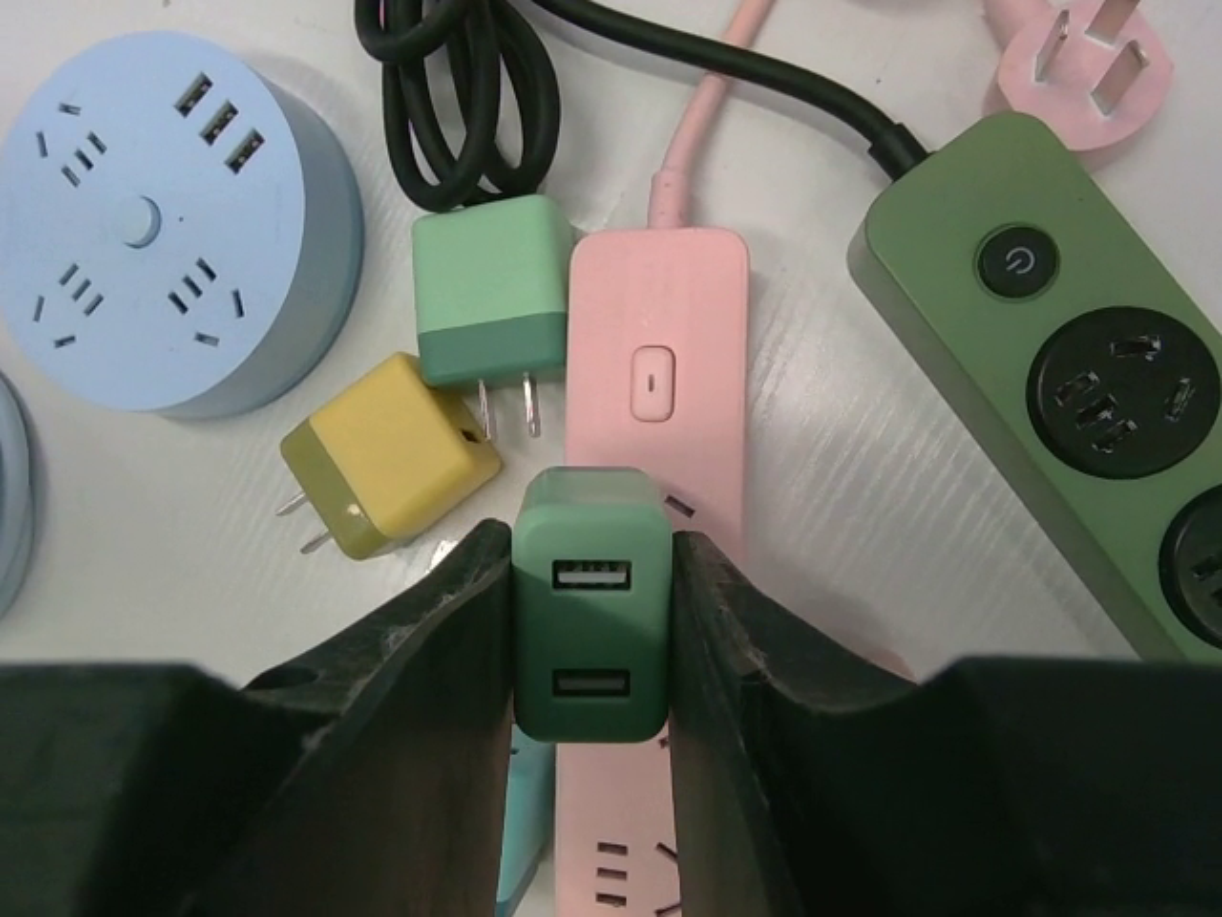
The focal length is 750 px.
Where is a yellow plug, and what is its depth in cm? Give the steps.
Location: (392, 453)
Edges: (317, 510), (461, 403)
Span in pixels = √((461 - 317)² + (510 - 403)²) = 179 px
Real span ≈ 4.8 cm
Depth = focal length · real span / span in pixels = 750 · 4.8 / 179 = 20.1 cm
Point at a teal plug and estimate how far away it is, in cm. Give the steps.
Location: (592, 533)
Edges: (516, 605), (669, 605)
Span in pixels = 669 - 516 = 153 px
Real span ≈ 2.4 cm
Depth = focal length · real span / span in pixels = 750 · 2.4 / 153 = 11.8 cm
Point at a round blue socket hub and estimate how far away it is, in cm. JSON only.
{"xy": [184, 228], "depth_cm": 20.7}
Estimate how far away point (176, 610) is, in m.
0.239
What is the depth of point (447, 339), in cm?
19.3
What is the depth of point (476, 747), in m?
0.103
